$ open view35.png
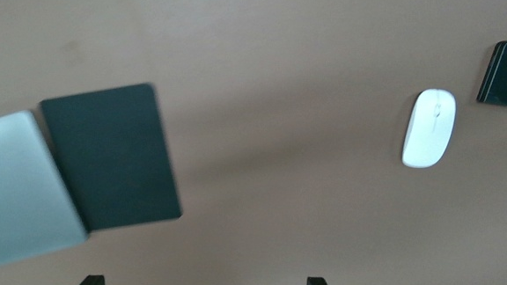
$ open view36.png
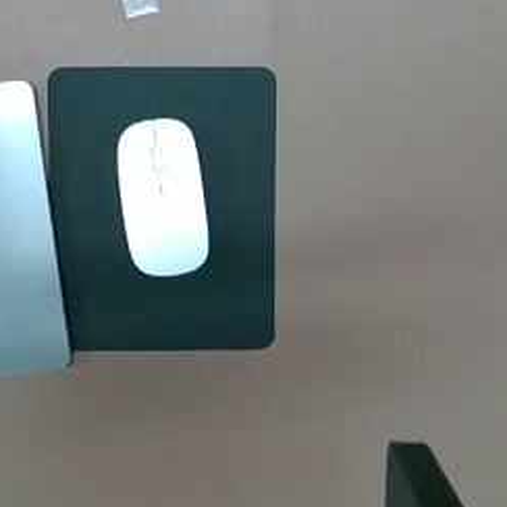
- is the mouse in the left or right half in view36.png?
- Left.
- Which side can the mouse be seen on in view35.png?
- Right.
